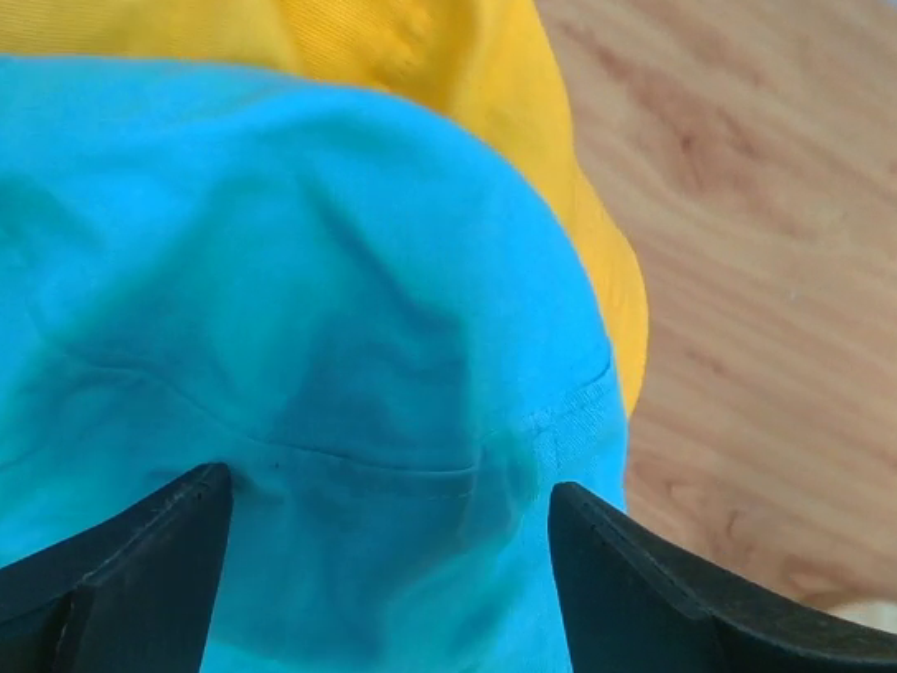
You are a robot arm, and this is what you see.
> If the teal hat at (175, 297) were nudged slightly to the right in the image, would the gap between it and the yellow hat at (422, 50) in the photo shrink?
yes
> From the camera's view, would pushing the teal hat at (175, 297) on its left side make it slide toward the yellow hat at (422, 50)?
yes
